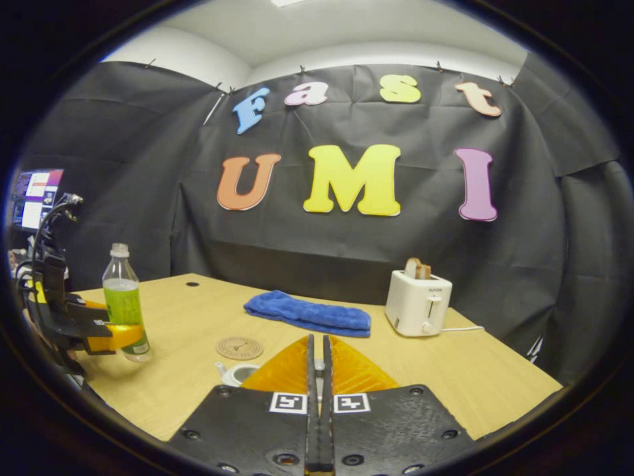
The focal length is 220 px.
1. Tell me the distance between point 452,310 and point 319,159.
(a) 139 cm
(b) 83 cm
b
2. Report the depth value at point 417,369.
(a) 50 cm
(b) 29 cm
b
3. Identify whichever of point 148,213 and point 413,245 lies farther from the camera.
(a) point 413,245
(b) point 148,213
b
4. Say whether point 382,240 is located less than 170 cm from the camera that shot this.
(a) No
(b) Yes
b
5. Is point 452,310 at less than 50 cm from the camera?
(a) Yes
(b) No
b
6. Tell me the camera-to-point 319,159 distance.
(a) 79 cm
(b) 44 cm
a
